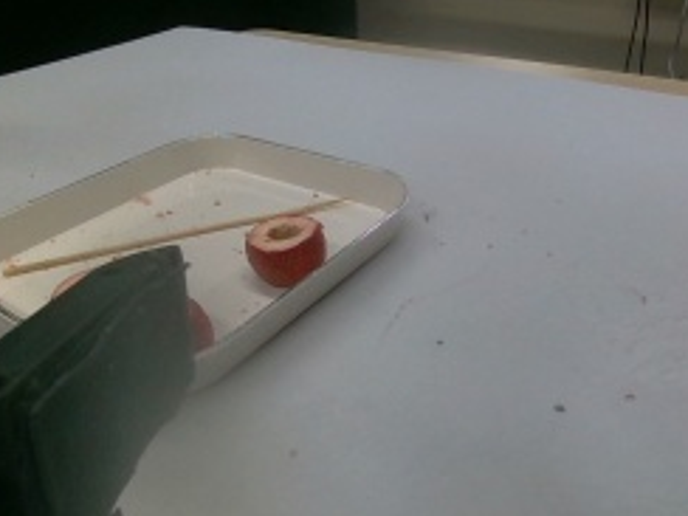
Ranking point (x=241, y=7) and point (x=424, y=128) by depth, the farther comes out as point (x=241, y=7).
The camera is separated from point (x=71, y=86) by 523 mm.
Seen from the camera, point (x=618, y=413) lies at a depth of 171 mm.
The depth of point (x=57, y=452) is 62 mm.
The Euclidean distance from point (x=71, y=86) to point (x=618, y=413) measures 497 mm.
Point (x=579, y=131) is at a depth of 345 mm.
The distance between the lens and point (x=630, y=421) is 168 mm.
